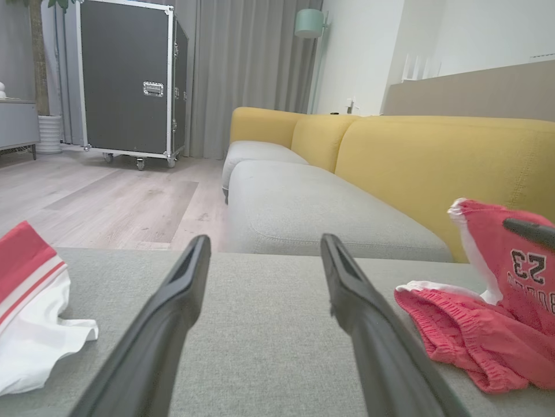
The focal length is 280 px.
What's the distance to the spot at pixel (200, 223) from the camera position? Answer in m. 1.557 m
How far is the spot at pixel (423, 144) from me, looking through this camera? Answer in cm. 101.6 cm
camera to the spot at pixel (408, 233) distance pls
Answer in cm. 76.2 cm
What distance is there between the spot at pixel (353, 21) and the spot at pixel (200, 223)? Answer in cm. 223.6 cm
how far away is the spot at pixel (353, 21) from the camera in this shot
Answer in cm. 251.5 cm
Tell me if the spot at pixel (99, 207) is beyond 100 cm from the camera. Yes
